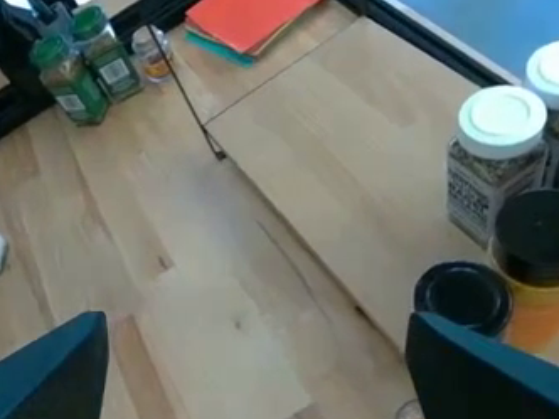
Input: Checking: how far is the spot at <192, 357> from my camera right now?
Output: 17.7 inches.
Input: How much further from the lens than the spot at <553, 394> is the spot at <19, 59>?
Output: 22.6 inches.
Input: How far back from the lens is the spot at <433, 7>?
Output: 72.2 inches.
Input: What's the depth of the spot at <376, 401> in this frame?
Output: 15.7 inches.
